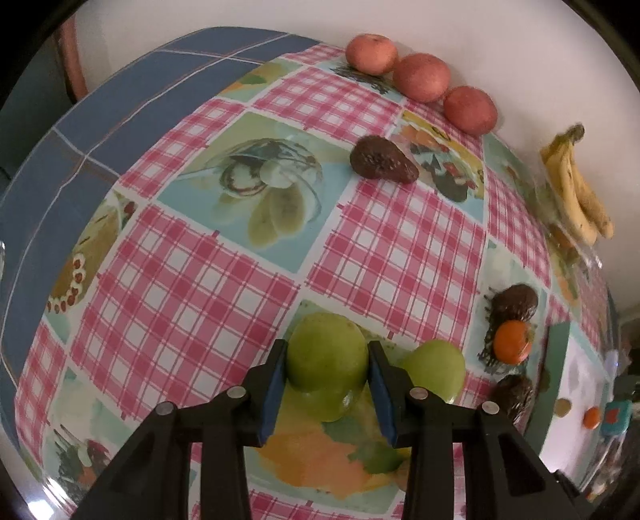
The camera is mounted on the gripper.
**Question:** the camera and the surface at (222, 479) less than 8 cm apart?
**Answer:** Yes.

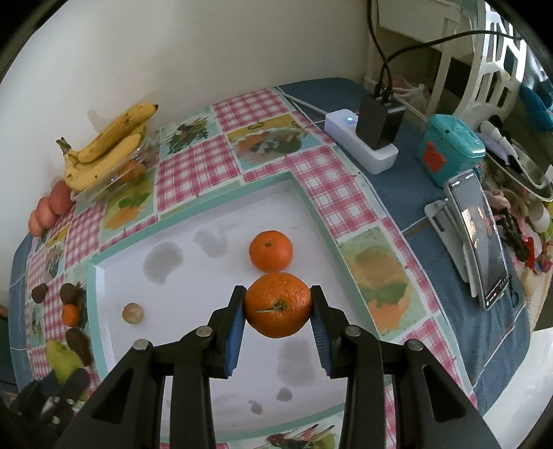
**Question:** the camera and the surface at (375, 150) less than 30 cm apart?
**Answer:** Yes.

